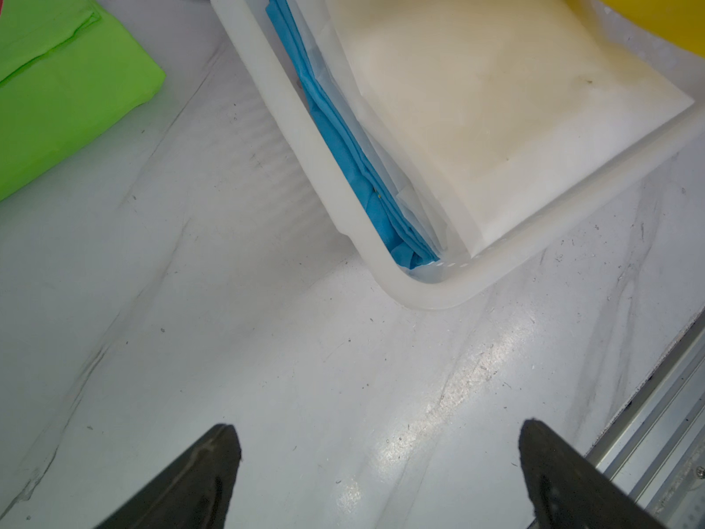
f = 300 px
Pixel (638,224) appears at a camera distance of 0.31m.
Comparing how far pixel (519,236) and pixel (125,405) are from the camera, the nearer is pixel (519,236).
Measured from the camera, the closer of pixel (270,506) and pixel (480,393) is pixel (270,506).
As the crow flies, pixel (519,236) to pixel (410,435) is 0.17m.
